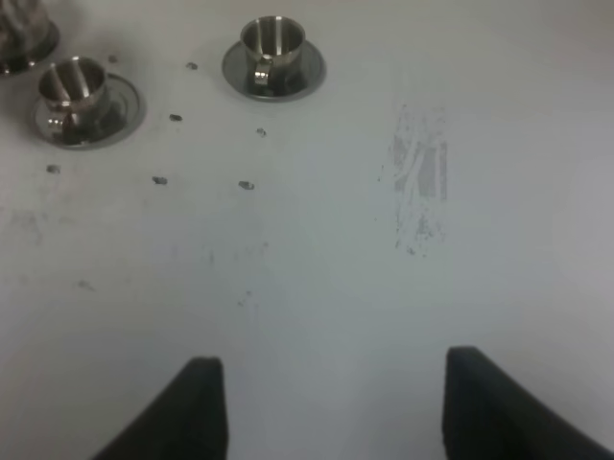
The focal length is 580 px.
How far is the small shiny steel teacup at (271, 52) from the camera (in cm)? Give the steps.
Real size ≈ 5.3 cm
Edge pixels: (246, 52), (301, 52)
Size in pixels = 301 - 246 = 55 px
Depth = focal length · real size / size in pixels = 580 · 5.3 / 55 = 55.9 cm
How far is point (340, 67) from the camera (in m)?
0.590
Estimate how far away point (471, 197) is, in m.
0.486
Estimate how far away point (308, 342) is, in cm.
40.6
